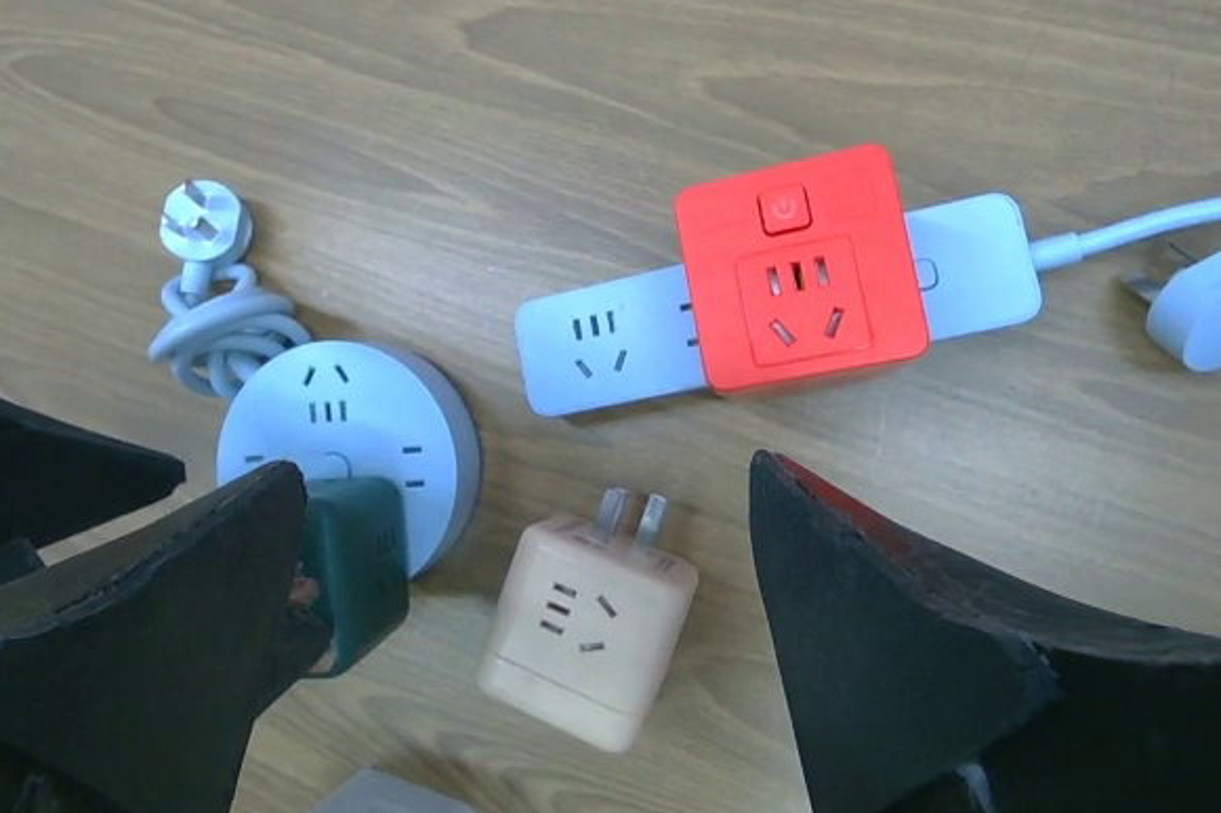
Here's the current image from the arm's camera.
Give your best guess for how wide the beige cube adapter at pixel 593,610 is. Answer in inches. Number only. 2.2
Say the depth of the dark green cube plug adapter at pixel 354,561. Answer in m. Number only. 0.264
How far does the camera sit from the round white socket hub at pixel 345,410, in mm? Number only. 320
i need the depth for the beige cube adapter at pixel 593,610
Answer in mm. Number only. 261
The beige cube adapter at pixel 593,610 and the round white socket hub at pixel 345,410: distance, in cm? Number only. 12.5
